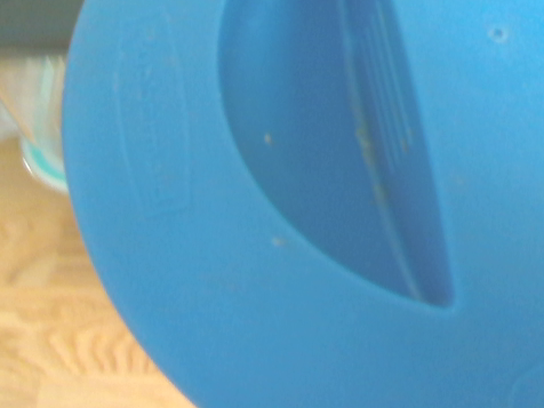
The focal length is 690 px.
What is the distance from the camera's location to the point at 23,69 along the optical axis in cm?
35.0

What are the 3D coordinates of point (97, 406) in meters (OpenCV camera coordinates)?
(-0.094, 0.109, 0.378)

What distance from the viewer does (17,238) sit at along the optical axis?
41.5 centimetres

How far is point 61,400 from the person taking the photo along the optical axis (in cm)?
37.9

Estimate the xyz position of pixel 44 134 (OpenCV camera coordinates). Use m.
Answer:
(-0.121, -0.037, 0.373)

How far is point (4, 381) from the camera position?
38.2 cm

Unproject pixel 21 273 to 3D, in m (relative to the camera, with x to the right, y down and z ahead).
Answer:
(-0.144, 0.040, 0.406)

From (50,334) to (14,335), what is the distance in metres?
0.020

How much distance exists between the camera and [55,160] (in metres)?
0.369

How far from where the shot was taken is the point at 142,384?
0.383 m

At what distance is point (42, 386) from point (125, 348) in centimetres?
4.7

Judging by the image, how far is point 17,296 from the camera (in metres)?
0.401

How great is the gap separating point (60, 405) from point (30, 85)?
170 mm

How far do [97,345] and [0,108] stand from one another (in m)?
0.140

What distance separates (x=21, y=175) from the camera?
0.431 m

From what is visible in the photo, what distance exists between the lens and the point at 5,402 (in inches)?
14.87
